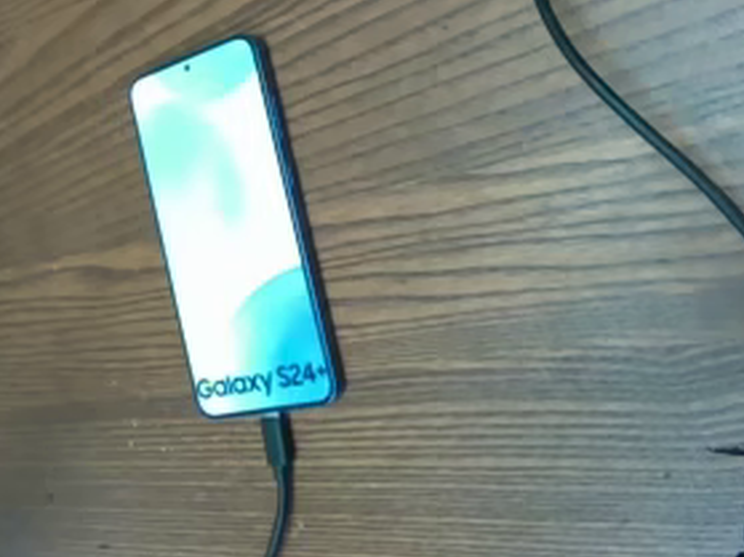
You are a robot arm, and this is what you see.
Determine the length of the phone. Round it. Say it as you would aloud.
Sixteen centimetres
